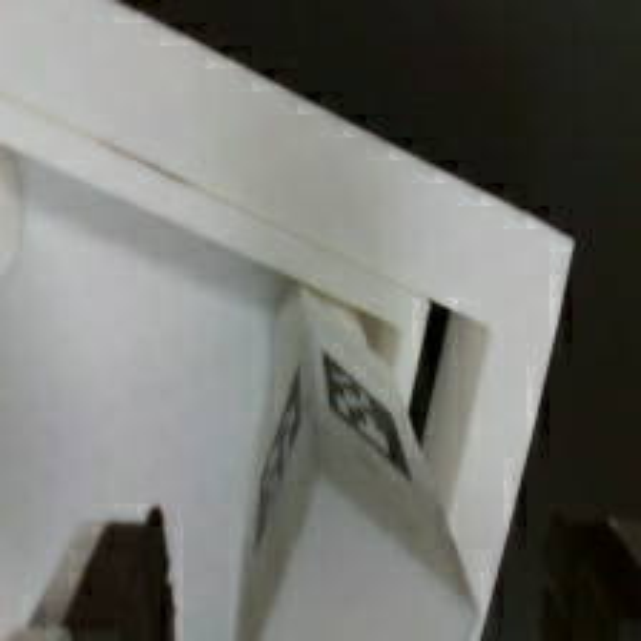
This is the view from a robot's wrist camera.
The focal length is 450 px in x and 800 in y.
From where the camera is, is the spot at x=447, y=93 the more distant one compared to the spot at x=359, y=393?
Yes.
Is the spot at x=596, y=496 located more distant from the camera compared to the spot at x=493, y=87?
Yes.
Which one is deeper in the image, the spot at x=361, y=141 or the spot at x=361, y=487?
spot at x=361, y=141
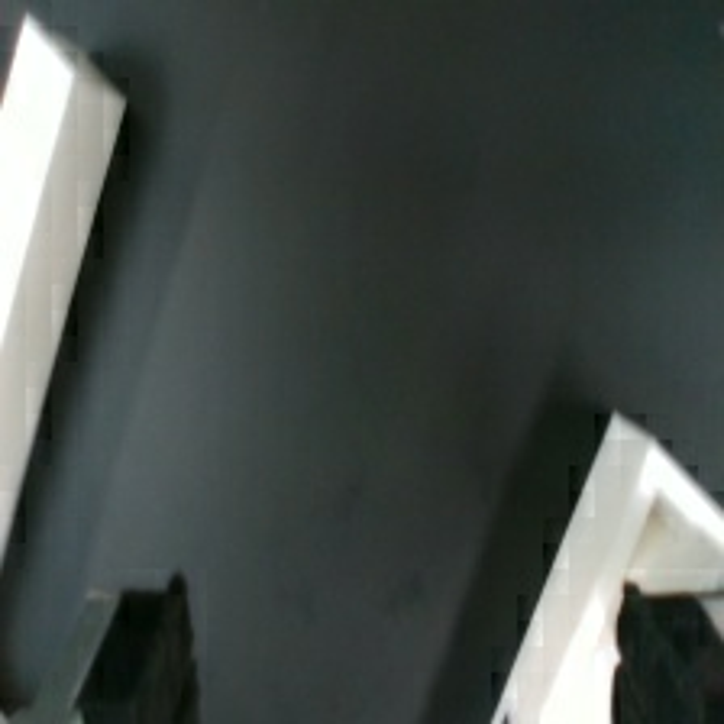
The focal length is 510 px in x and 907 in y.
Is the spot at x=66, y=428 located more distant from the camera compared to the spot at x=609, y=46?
Yes.
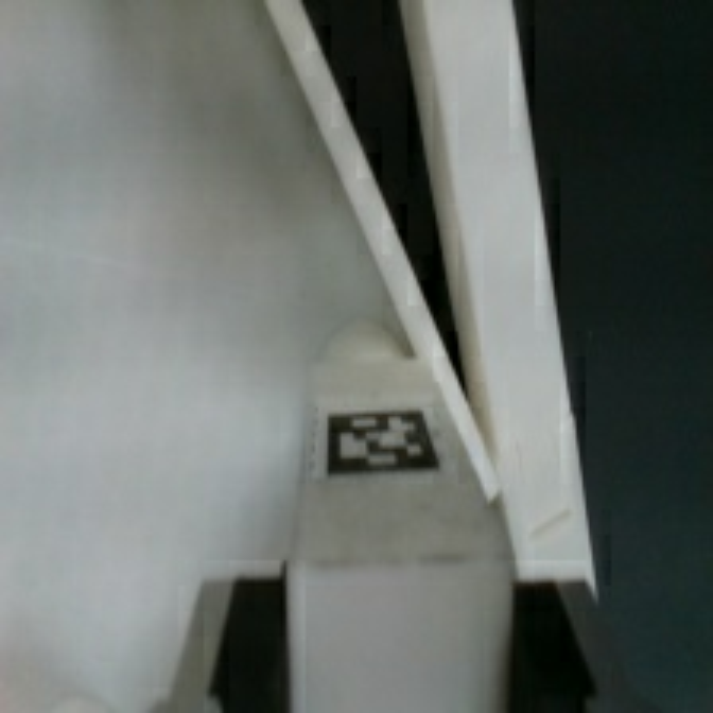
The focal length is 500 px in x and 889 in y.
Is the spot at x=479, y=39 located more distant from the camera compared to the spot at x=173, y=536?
No.
